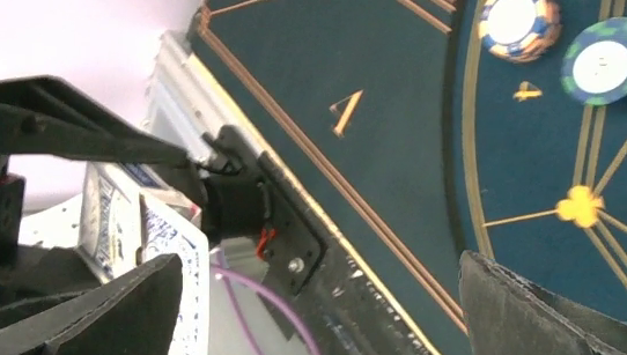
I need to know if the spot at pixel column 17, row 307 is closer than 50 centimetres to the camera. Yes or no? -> Yes.
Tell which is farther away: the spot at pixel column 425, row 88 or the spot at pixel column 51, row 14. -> The spot at pixel column 51, row 14 is the farther one.
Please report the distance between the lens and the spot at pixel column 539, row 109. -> Estimated at 30.4 centimetres.
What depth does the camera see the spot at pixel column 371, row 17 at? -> Roughly 40.7 centimetres.
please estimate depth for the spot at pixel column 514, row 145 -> I'd say 31.7 centimetres.
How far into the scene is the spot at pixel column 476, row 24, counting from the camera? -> I'd estimate 33.5 centimetres.
